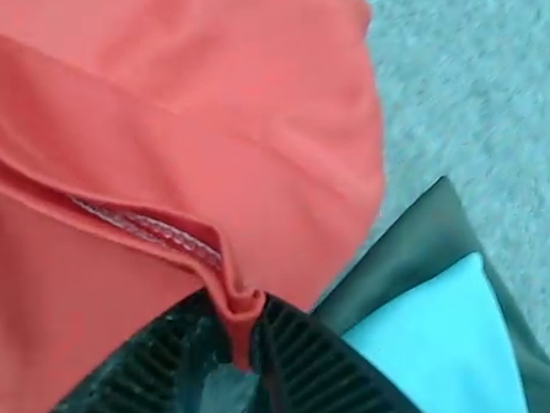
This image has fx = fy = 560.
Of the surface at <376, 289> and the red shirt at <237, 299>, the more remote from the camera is the surface at <376, 289>.
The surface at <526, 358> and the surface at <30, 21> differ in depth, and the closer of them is the surface at <30, 21>.
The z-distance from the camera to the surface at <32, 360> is 16.7 centimetres.
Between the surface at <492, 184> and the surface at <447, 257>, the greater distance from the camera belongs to the surface at <492, 184>.
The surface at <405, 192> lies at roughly 27.9 centimetres from the camera.
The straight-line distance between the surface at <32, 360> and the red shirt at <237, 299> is 7.8 centimetres.
